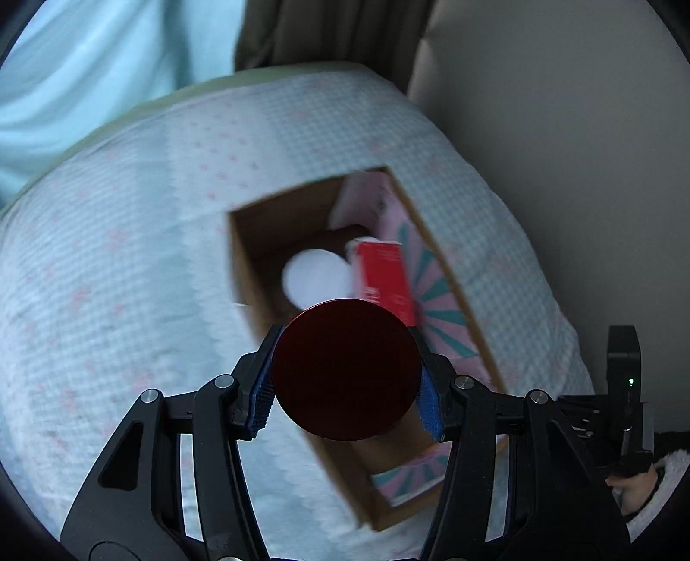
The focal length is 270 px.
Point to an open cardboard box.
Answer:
(242, 259)

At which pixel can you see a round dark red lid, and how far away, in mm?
(346,370), 99 mm

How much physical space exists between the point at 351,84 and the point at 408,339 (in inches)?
20.91

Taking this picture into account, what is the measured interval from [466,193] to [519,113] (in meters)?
0.273

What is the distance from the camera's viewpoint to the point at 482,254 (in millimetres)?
369

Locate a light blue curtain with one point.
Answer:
[86, 65]

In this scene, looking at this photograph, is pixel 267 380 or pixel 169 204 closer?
pixel 267 380

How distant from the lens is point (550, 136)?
1.223 feet

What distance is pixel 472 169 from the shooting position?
1.394 ft

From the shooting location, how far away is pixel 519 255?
0.387m

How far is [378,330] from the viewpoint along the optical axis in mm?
102

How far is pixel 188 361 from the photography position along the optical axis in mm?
238

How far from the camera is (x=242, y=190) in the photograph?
0.323m

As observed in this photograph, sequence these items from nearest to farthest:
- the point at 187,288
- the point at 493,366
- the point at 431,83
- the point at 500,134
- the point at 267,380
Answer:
the point at 267,380 < the point at 493,366 < the point at 187,288 < the point at 500,134 < the point at 431,83

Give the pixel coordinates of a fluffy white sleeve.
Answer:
(665, 498)

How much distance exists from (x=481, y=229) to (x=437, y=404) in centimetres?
37.3

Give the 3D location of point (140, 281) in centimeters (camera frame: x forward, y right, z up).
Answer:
(25.6, -24.7, -1.7)

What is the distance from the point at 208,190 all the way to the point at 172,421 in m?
0.319

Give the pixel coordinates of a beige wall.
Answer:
[561,130]

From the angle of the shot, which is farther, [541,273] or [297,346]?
[541,273]

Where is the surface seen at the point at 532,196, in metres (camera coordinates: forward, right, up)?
(0.478, 0.428, 0.162)

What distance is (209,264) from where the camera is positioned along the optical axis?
28.2 cm
